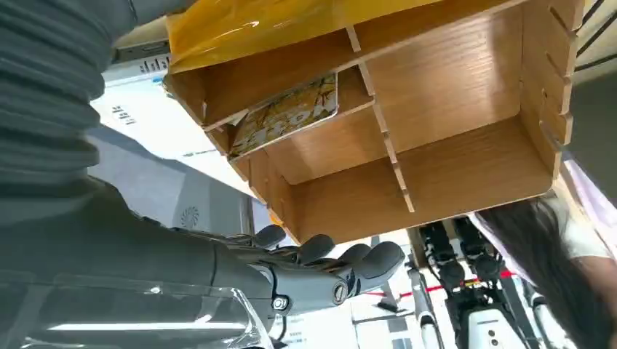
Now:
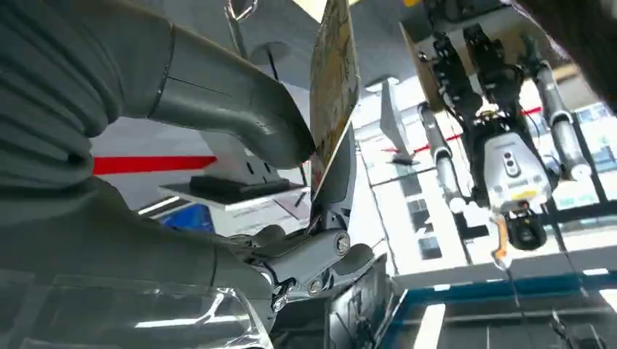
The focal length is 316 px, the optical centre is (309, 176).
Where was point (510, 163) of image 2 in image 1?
[494, 342]
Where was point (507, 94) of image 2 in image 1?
[488, 272]
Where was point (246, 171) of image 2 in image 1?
hidden
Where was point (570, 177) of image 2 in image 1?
out of view
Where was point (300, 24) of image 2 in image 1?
hidden
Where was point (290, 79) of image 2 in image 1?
hidden
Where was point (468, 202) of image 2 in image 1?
out of view
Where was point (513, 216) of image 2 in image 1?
out of view
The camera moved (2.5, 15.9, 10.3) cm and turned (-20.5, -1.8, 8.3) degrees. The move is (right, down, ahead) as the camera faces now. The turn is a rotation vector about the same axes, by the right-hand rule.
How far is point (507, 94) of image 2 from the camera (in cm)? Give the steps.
Match in image 1: (488, 272)
Lens distortion: small
Without the rotation = (488, 272) rotated by (20.5, 1.8, -8.3) degrees = (500, 130)
Disparity in y = 130 - 94 = 36 px
Pixels from centre = 130 - 176 = -46 px
Depth = (focal length * move down - pixels from centre * move ahead) / disparity = (316 * 15.9 - (-46) * 10.3) / 36 = (5024.4 - (-473.8)) / 36 = 5498.2 / 36 = 152.7 cm
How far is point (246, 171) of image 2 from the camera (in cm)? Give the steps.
Match in image 1: hidden, so can't triangulate
Depth by eye: about 108.7 cm
